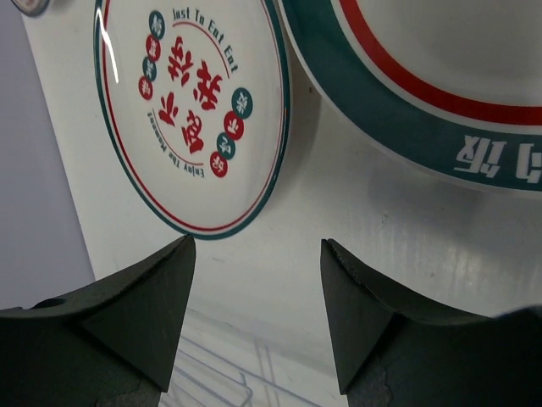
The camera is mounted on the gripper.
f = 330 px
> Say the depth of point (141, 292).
~91 mm
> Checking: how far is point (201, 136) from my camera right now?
~238 mm
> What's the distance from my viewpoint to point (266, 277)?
~241 mm
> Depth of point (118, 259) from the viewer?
~422 mm
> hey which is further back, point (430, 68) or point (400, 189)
point (400, 189)
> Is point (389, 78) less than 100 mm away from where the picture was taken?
no
